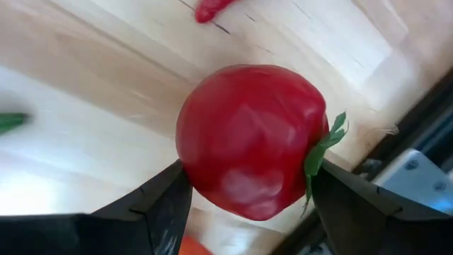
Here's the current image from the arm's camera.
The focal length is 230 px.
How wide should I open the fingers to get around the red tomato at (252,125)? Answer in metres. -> 0.051
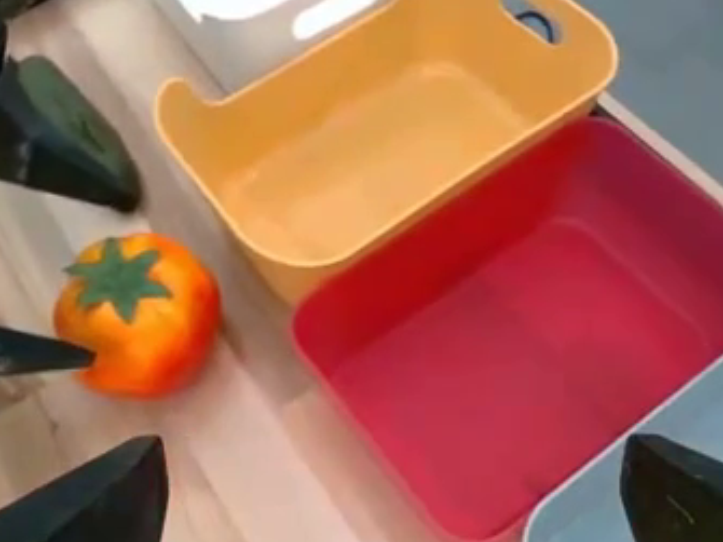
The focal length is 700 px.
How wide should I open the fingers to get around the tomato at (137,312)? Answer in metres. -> 0.076
